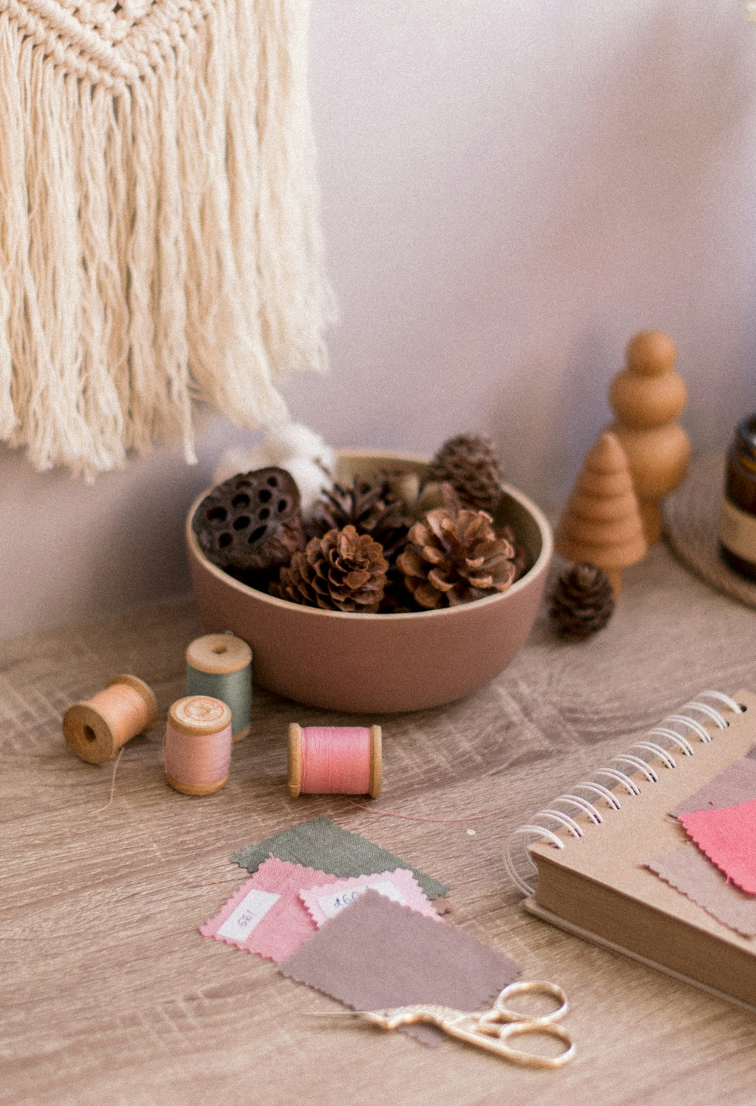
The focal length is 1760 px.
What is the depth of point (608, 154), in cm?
106.0
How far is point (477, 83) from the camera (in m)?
0.98
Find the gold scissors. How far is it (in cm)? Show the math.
Pixel: (490, 1024)
Edges: (344, 1015), (565, 1029)
Apparent span = √((565 − 344)² + (1029 − 1015)²) = 221 px
Actual span ≈ 9.0 cm
Distance = focal length × actual span ÷ apparent span = 1760 × 9.0 ÷ 221 = 71.7 cm
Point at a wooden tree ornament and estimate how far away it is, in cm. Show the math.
Pixel: (650, 424)
Edges: (646, 331), (655, 541)
Apparent span = √((655 − 646)² + (541 − 331)²) = 210 px
Actual span ≈ 12.8 cm
Distance = focal length × actual span ÷ apparent span = 1760 × 12.8 ÷ 210 = 107.3 cm
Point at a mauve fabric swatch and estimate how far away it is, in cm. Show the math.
Pixel: (398, 961)
Edges: (283, 961), (515, 977)
Apparent span = √((515 − 283)² + (977 − 961)²) = 233 px
Actual span ≈ 9.8 cm
Distance = focal length × actual span ÷ apparent span = 1760 × 9.8 ÷ 233 = 74.0 cm
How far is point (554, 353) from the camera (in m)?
1.10
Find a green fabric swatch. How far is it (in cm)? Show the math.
Pixel: (330, 854)
Edges: (233, 854), (445, 885)
Apparent span = √((445 − 233)² + (885 − 854)²) = 214 px
Actual span ≈ 9.7 cm
Distance = focal length × actual span ÷ apparent span = 1760 × 9.7 ÷ 214 = 79.8 cm
